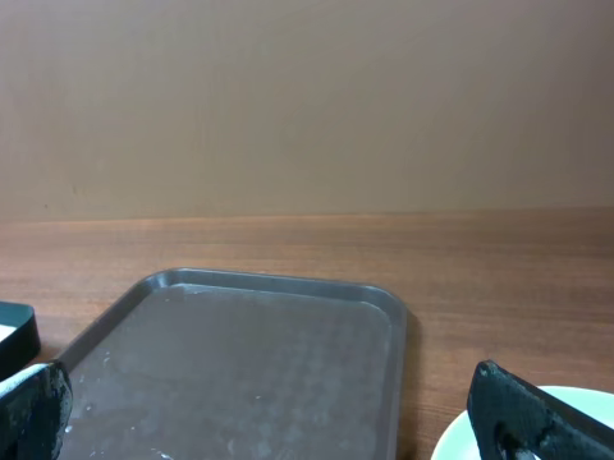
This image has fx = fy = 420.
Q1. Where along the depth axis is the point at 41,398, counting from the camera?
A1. 79 mm.

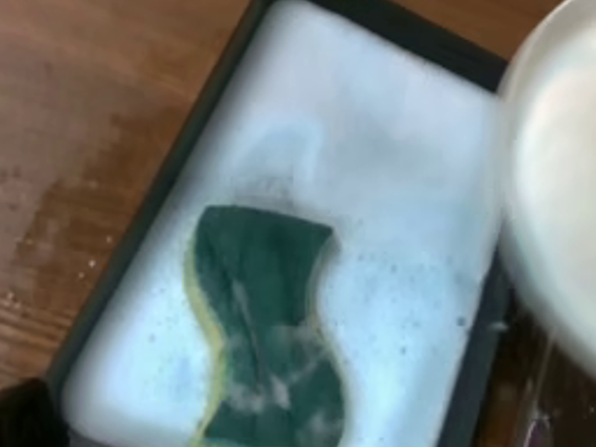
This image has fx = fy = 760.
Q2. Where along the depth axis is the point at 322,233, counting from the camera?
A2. 382 mm.

